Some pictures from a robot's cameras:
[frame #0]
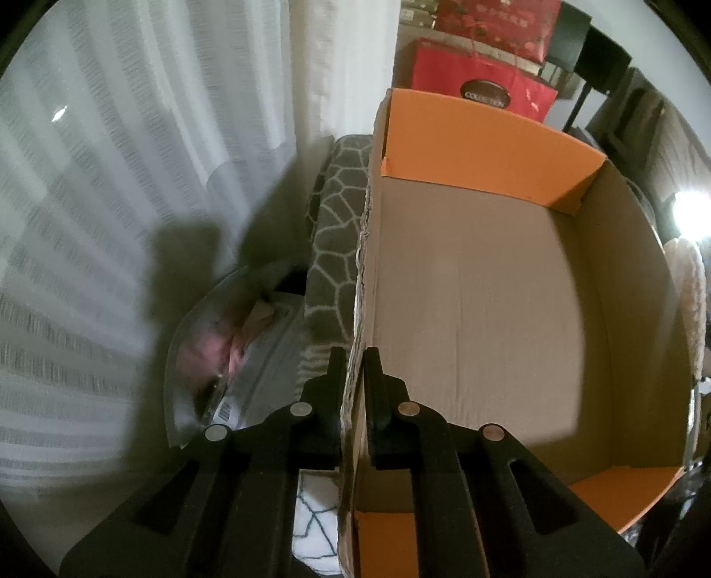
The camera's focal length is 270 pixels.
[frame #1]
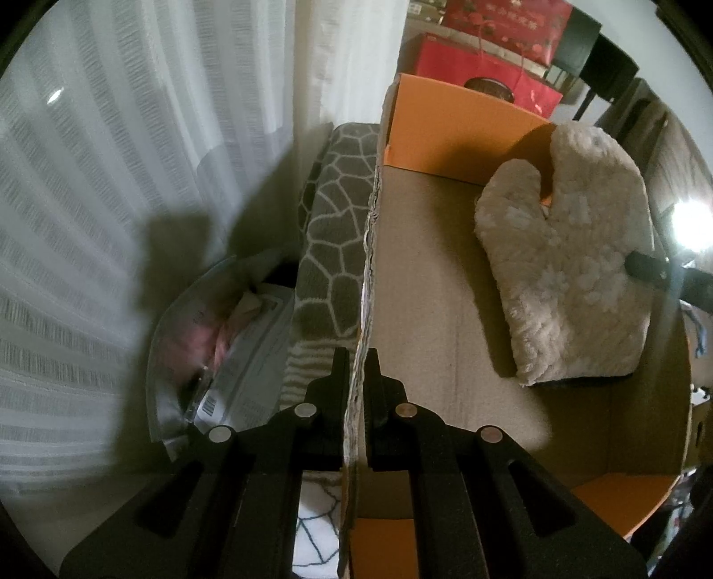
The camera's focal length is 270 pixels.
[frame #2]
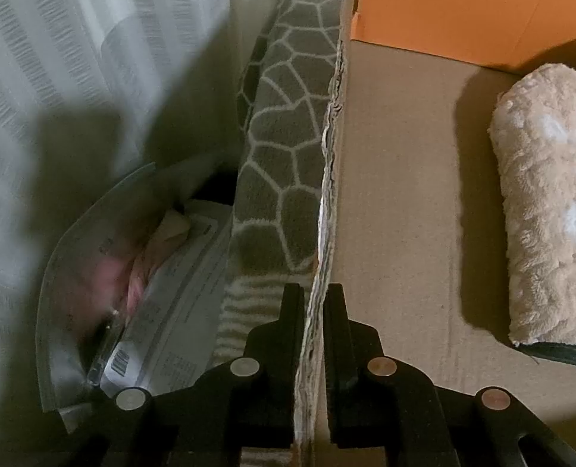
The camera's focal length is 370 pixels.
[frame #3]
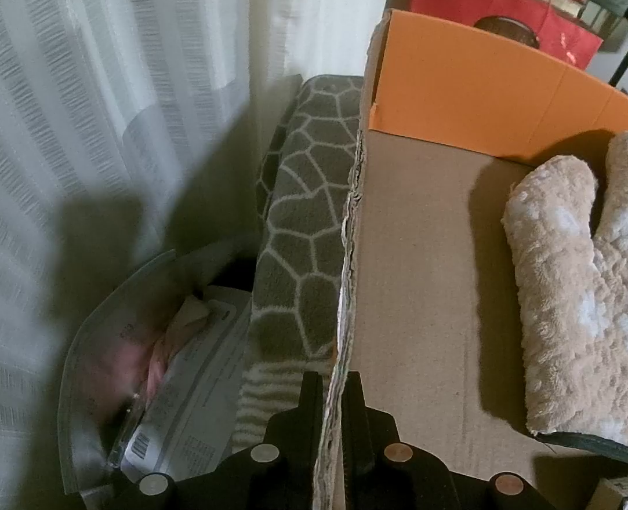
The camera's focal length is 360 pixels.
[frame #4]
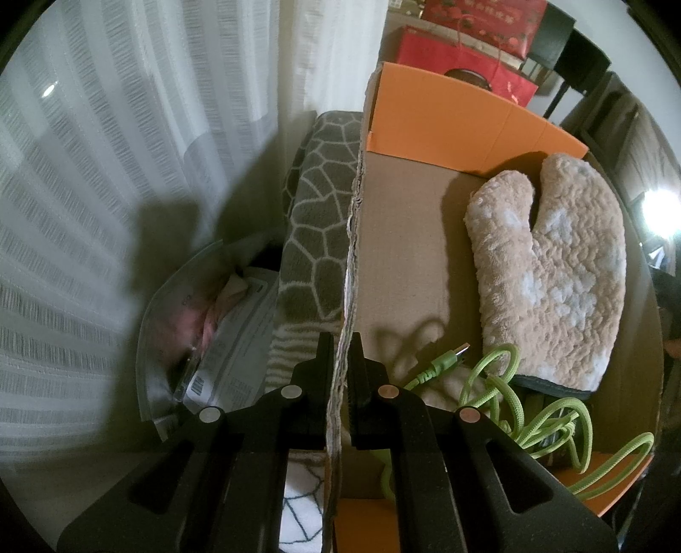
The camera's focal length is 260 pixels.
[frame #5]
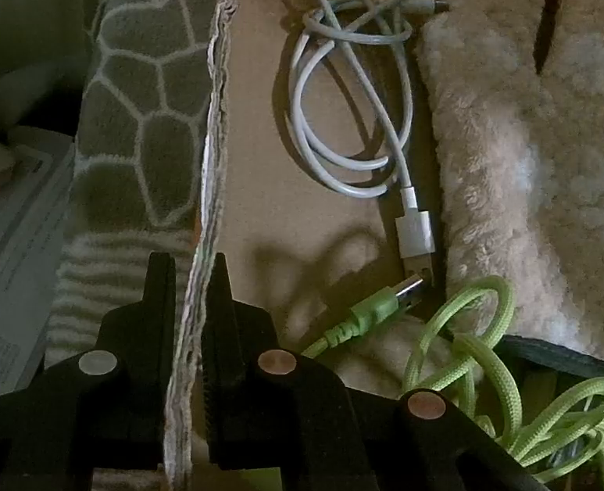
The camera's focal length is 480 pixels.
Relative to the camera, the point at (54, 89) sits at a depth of 41.7 centimetres.
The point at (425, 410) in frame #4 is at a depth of 6.8 centimetres.
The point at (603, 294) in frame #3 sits 15.3 centimetres from the camera.
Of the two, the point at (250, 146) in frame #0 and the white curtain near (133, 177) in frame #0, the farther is the point at (250, 146) in frame #0.
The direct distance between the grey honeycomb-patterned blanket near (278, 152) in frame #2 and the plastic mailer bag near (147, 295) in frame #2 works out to 33.5 centimetres.
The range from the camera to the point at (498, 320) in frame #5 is 13.5 centimetres.
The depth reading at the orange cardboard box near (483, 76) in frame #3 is 18.5 centimetres.
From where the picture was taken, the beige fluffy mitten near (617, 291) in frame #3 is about 15.2 centimetres away.
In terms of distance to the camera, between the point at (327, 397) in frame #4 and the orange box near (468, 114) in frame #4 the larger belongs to the orange box near (468, 114) in frame #4.
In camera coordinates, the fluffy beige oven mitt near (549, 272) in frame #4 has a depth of 15.9 centimetres.
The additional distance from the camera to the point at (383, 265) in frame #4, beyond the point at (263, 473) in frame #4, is 13.3 centimetres.
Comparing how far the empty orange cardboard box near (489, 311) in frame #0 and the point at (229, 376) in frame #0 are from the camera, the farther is the point at (229, 376) in frame #0.
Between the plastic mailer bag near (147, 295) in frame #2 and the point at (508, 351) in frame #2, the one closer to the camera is the point at (508, 351) in frame #2.
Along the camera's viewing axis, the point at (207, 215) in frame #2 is 49.7 centimetres out.
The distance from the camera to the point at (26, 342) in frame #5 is 37.1 centimetres.
